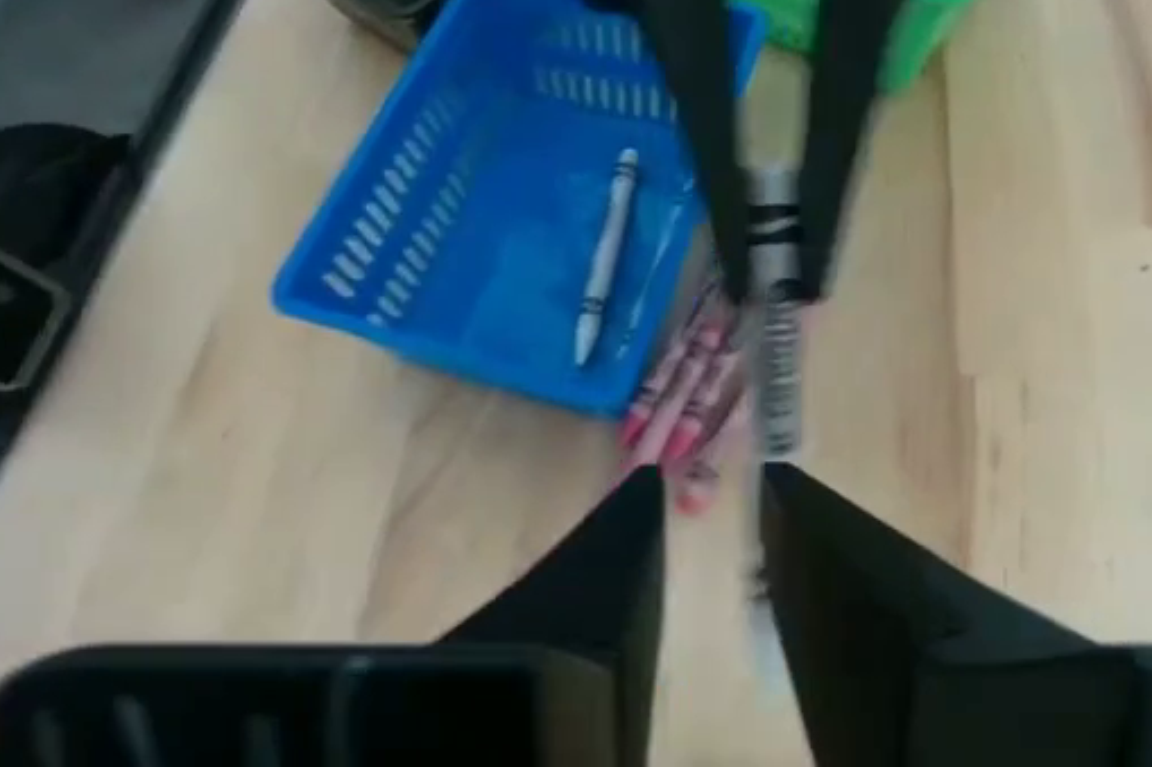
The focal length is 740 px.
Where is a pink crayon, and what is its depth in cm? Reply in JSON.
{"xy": [709, 392], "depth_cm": 24.4}
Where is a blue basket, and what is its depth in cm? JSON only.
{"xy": [437, 265], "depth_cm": 27.8}
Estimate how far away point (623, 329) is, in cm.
26.3
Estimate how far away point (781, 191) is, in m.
0.114
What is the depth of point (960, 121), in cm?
29.1
